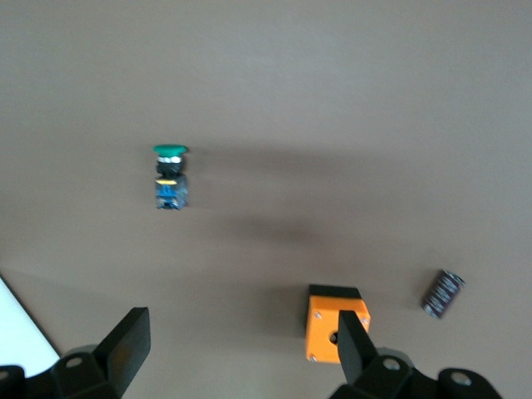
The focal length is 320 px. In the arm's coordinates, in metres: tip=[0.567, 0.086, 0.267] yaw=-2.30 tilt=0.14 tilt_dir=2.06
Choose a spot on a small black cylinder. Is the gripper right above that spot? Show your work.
Small black cylinder: pixel (443, 293)
Where the gripper would land: (267, 195)
Gap right in the image ≈ 0.236 m
Gap up in the image ≈ -0.132 m
Image right, in the arm's axes = (cos(yaw), sin(yaw)) = (cos(-2.30), sin(-2.30)) = (-0.666, -0.746)
Image up, in the arm's axes = (-sin(yaw), cos(yaw)) = (0.746, -0.666)
Move = gap right * image right + gap up * image up = 0.236 * (-0.666, -0.746) + (-0.132) * (0.746, -0.666) = (-0.256, -0.088) m
New position = tip + move = (0.567, 0.086) + (-0.256, -0.088) = (0.311, -0.002) m
Length of the move = sqrt((-0.256)^2 + (-0.088)^2) = 0.271 m
Lined up (within 0.02 m)? 0.271 >= 0.02, so no
